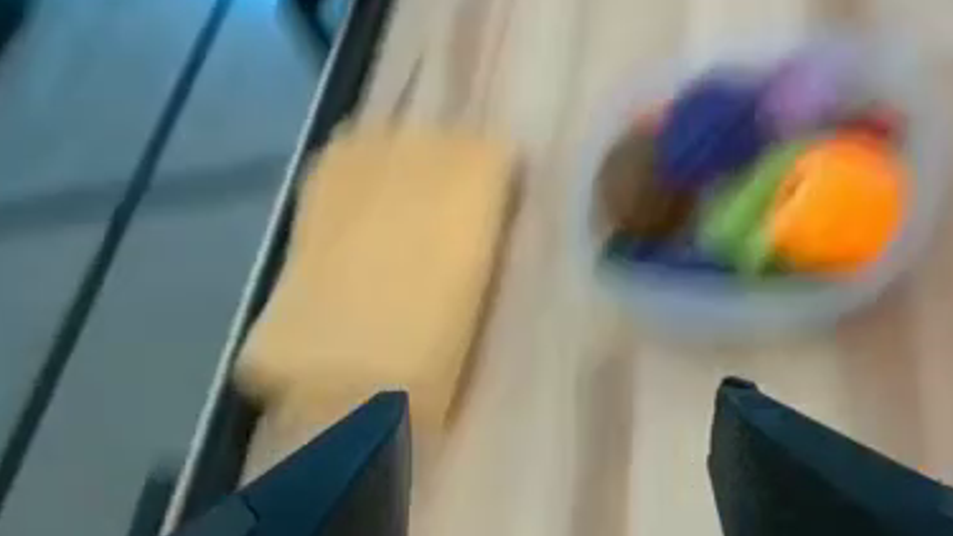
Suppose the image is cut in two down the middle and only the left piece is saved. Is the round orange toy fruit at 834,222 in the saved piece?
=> no
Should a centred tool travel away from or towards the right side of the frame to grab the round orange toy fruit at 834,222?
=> towards
